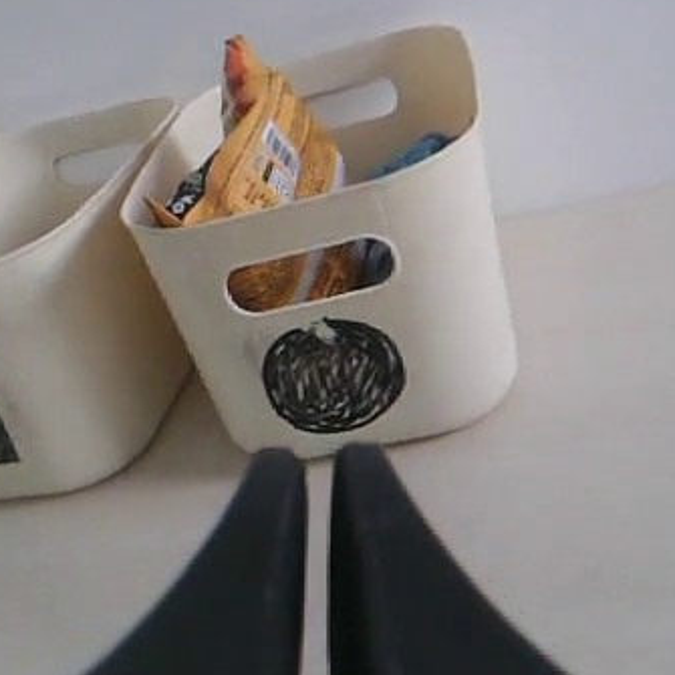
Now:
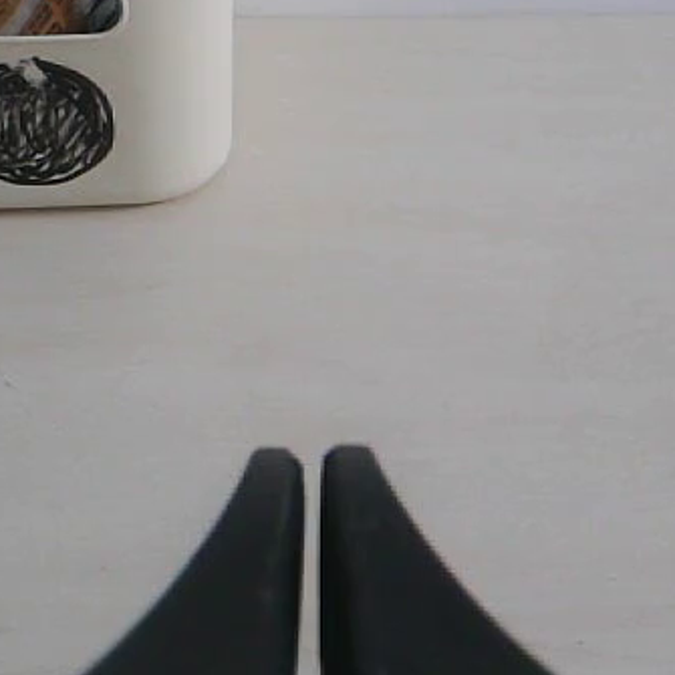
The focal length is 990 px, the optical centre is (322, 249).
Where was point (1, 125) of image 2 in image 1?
[303, 383]
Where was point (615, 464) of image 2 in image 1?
out of view
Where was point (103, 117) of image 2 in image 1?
[392, 359]
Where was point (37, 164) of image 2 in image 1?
[339, 412]
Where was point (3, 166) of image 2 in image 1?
[309, 419]
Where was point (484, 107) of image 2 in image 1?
out of view
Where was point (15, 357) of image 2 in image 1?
hidden
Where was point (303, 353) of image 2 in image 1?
[637, 580]
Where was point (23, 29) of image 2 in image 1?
[310, 291]
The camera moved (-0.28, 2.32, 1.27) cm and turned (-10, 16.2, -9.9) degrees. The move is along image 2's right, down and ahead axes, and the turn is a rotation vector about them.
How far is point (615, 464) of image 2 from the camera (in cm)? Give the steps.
Same point in image 1: out of view, so can't triangulate
Depth ≈ 34.6 cm
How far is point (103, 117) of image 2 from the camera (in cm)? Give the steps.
Same point in image 1: (392, 359)
Lens distortion: small
With the camera's turn undone = (392, 359) rotated by (10, -16.2, 9.9) degrees = (104, 172)
Shift in y = 172 − 117 = 55 px
Pixels from centre = 172 − 249 = -77 px
Depth = (focal length × move down − pixels from centre × move ahead) / shift = (990 × 2.32 − (-77) × 1.27) / 55 = (2296.8 − (-97.79)) / 55 = 2394.59 / 55 = 43.5 cm
